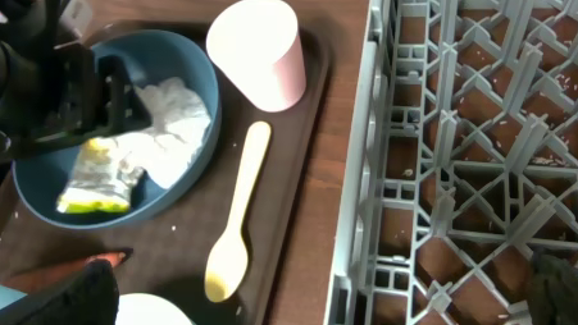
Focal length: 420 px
Please give distance of pixel (485, 174) from pixel (286, 306). In millimetres, please. Roughly is fine.
184
Tell me how far into the scene pixel (286, 306) sits, measured from the camera. In millimetres, please. Roughly is fine.
323
Distance between pixel (556, 31) and pixel (386, 227) please
In millimetres, please. Roughly is fine.
232
Need depth of pixel (386, 227) from the camera. In millimetres, please. Roughly is fine.
328
What depth would a depth sensor at the camera report for pixel (510, 33) (millimetres)? Roughly is fine.
326
Give me the depth of pixel (433, 154). In millimetres, please. Roughly is fine.
312
If you stretched a string from pixel (447, 251) straight to pixel (433, 154), how long would it be (millimetres)? Roughly is fine.
73
Please tell me the depth of pixel (556, 31) as seen from the camera. In millimetres, please. Roughly is fine.
346
